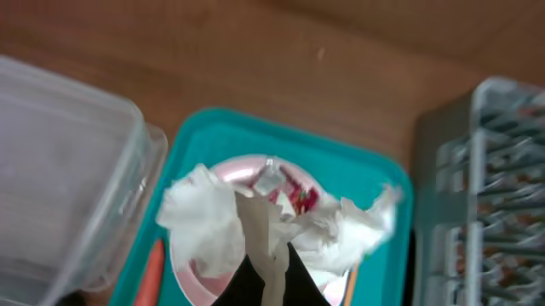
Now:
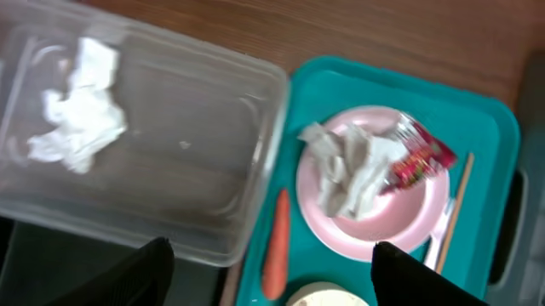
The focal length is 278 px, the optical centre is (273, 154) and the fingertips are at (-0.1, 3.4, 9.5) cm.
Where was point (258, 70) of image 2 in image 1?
[105, 103]
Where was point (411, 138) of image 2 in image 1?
[281, 184]
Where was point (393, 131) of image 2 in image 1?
[261, 176]
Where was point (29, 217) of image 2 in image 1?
out of view
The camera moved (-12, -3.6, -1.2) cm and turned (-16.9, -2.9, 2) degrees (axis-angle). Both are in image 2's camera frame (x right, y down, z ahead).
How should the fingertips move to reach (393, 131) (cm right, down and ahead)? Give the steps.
Same point in image 1: (261, 176)
Lens distortion: small
With the camera's turn undone = (261, 176) rotated by (16.9, 2.9, -2) degrees = (274, 93)
Shift in x = 274 − 393 = -119 px
Pixels from centre = 274 − 273 = 1 px
Depth = (focal length × move right − pixels from centre × move ahead) / shift = (278 × (-12) − 1 × (-1.2)) / (-119) = (-3336 − (-1.2)) / (-119) = -3334.8 / (-119) = 28.0 cm
Right of the camera ≈ 12.3 cm
Down from the camera ≈ -2.3 cm
From the fingertips = (right, down, depth) − fingertips = (12.3, -2.3, 28.0) − (-0.1, 3.4, 9.5) = (12.4, -5.7, 18.5) cm
If I closed now, would that point be between the fingertips? no
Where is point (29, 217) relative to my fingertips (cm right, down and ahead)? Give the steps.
Same point in image 1: out of view, so can't triangulate
Estimated depth ≈ 22.7 cm
Right of the camera ≈ -20.2 cm
Down from the camera ≈ 5.2 cm
From the fingertips = (right, down, depth) − fingertips = (-20.2, 5.2, 22.7) − (-0.1, 3.4, 9.5) = (-20.1, 1.8, 13.2) cm
If I closed now, would that point be between the fingertips? no
